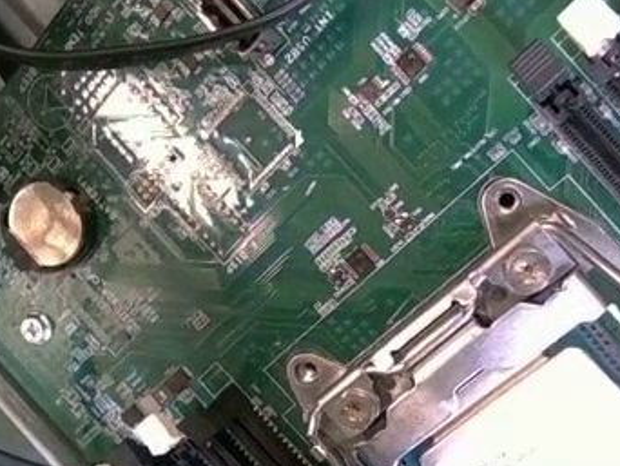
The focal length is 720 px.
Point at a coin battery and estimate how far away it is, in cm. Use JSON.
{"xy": [48, 225], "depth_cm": 16.6}
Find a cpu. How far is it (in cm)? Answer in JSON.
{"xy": [570, 459], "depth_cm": 14.3}
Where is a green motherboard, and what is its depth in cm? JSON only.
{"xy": [247, 151], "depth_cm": 15.4}
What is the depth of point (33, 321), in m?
0.178
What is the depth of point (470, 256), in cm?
14.6
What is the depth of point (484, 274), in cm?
14.1
